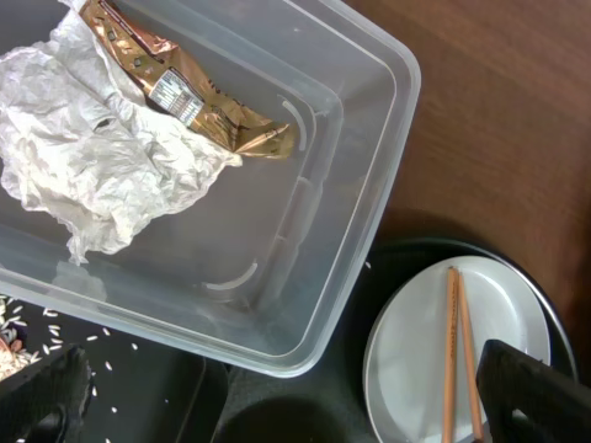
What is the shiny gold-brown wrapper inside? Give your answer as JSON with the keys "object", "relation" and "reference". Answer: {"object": "gold-brown wrapper", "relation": "in", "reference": "clear plastic container"}
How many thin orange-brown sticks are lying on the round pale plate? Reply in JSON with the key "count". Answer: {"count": 2}
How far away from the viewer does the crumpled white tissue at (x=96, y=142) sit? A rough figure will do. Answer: The scene depth at the crumpled white tissue at (x=96, y=142) is 22cm.
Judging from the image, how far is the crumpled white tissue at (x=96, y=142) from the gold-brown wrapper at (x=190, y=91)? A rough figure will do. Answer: The vector from the crumpled white tissue at (x=96, y=142) to the gold-brown wrapper at (x=190, y=91) has a length of 6cm.
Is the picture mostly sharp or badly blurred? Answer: Mostly sharp
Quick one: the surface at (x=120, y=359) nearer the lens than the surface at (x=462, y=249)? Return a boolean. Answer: true
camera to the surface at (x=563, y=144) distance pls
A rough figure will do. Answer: The surface at (x=563, y=144) sits 41cm from the camera.
